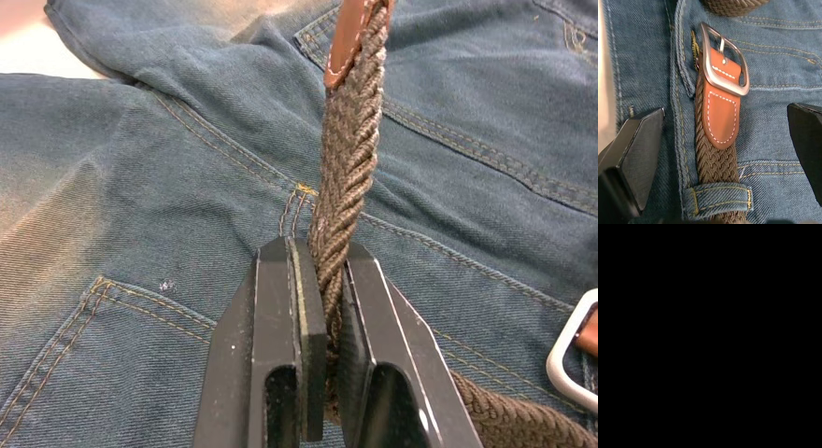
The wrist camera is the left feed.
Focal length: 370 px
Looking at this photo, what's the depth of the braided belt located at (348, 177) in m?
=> 0.078
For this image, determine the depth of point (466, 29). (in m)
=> 0.228
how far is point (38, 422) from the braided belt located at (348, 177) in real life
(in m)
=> 0.164
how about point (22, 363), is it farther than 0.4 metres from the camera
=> no
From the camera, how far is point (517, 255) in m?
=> 0.152
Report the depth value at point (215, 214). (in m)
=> 0.189
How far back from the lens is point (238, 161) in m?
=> 0.204
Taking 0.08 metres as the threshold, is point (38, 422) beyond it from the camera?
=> yes
